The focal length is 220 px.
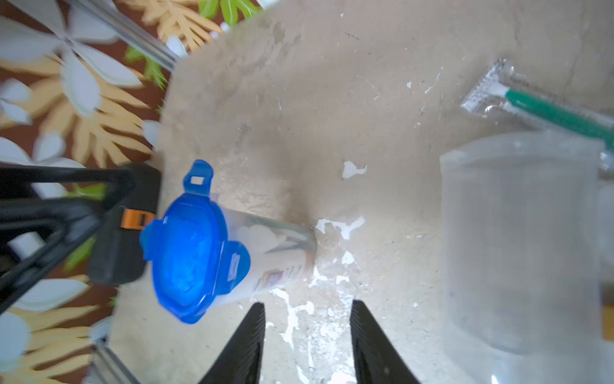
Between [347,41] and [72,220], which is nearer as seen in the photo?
[72,220]

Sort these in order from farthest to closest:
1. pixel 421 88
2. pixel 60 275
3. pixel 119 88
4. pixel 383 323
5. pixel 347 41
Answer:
pixel 119 88, pixel 60 275, pixel 347 41, pixel 421 88, pixel 383 323

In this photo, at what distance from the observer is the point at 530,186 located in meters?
0.181

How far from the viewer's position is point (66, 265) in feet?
1.594

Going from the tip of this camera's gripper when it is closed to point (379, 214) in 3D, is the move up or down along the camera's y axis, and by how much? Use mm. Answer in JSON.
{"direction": "up", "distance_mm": 27}

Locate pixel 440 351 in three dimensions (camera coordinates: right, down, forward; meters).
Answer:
(0.118, 0.131, 0.189)

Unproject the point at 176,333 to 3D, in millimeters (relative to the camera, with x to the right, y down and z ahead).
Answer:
(-227, 233, 378)

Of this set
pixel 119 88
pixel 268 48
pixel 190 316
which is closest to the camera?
pixel 190 316

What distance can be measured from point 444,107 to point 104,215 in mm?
291

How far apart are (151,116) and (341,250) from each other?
2.202ft

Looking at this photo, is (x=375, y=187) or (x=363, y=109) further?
(x=363, y=109)

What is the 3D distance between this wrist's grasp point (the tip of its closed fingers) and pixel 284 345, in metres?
0.215

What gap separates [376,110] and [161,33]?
2.118 feet

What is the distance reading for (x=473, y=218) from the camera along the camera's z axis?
196 millimetres

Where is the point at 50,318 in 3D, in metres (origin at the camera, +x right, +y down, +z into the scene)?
(-0.557, 0.259, 0.469)

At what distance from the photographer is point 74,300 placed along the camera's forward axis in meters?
0.500

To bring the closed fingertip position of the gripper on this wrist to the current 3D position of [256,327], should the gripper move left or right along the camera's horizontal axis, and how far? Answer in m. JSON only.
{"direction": "left", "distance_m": 0.019}

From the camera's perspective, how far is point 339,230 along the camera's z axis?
26.0 centimetres

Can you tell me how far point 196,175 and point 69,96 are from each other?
0.588 metres

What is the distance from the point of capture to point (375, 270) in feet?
0.754

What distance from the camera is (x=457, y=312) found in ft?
0.619

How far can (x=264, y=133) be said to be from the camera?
36.3 cm

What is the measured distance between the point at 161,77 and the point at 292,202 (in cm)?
63.3

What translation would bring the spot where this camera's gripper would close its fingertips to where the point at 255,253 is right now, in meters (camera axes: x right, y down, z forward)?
(-0.040, -0.004, 0.077)

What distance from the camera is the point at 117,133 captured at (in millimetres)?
561

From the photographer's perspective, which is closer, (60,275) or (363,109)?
(363,109)

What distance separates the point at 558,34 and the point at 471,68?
63 millimetres
